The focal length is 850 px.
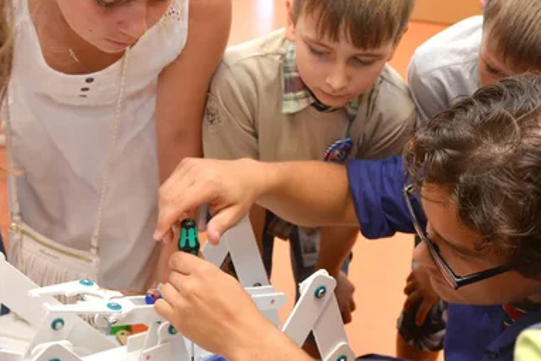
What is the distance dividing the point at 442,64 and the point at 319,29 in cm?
28

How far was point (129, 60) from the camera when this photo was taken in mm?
1314

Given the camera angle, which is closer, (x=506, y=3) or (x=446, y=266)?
(x=446, y=266)

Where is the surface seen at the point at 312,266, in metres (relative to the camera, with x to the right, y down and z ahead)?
(0.08, 0.17, 1.64)

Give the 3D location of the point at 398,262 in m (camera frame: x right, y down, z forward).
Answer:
(0.33, 0.21, 2.20)

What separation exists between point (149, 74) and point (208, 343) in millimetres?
577

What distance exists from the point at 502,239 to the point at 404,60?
89.9 inches

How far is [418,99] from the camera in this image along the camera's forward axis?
1420 millimetres

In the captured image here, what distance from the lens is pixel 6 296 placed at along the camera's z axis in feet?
3.30

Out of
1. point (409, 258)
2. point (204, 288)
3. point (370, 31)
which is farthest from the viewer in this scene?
point (409, 258)

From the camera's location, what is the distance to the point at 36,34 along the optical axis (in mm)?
1268

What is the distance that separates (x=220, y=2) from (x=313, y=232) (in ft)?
1.60

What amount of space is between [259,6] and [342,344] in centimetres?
283

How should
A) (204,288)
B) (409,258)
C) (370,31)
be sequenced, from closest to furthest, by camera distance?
1. (204,288)
2. (370,31)
3. (409,258)

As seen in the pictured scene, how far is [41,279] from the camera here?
1.37 m

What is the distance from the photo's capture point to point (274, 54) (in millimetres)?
1340

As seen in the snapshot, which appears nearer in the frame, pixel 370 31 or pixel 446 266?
pixel 446 266

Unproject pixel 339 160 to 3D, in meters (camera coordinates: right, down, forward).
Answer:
(0.11, -0.03, 1.36)

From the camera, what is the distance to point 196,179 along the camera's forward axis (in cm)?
110

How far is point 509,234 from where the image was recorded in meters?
0.90

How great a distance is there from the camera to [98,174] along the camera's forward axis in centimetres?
146

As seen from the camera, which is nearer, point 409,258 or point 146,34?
point 146,34

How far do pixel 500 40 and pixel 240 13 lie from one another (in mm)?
2409
